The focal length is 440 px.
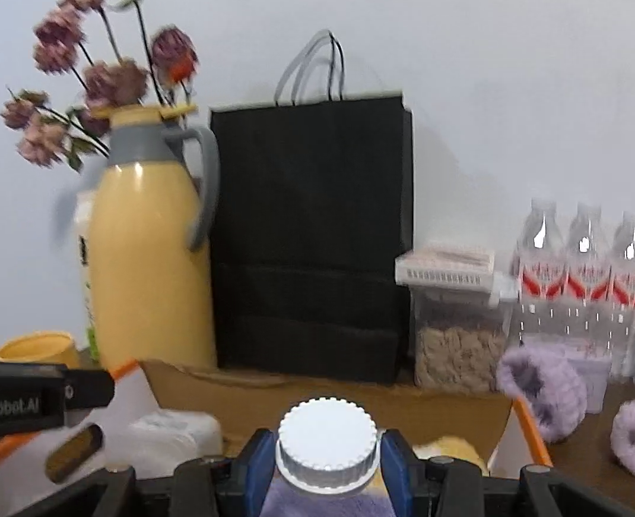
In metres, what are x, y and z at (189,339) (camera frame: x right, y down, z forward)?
(-0.135, 0.082, 0.445)

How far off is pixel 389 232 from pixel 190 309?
22.4 centimetres

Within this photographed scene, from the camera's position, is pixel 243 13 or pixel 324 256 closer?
pixel 324 256

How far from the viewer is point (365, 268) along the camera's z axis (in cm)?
48.2

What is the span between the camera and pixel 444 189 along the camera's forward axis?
1.827ft

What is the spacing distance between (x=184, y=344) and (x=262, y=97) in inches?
14.74

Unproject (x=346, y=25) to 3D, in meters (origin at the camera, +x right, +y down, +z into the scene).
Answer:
(0.039, -0.333, 0.563)

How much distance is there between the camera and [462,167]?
1.790ft

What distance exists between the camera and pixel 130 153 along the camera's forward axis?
0.420m

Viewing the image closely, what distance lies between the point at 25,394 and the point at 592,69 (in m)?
0.647

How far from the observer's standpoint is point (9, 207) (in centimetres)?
84.2

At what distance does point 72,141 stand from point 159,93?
15.5 cm

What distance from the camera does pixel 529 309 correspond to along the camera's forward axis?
0.487 meters

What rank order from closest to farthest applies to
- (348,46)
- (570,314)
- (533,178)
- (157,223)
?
(157,223), (570,314), (533,178), (348,46)

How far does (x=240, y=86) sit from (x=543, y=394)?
567mm

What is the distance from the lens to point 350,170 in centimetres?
47.9

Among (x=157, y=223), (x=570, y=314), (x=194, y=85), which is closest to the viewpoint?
(x=157, y=223)

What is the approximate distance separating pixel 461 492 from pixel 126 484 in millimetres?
69

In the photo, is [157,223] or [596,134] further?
[596,134]

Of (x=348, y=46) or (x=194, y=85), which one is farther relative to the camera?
(x=194, y=85)

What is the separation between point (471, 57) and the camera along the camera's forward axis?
51.8 cm

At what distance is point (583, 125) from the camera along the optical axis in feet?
1.582

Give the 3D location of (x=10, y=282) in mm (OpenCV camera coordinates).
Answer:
(-731, 24, 872)
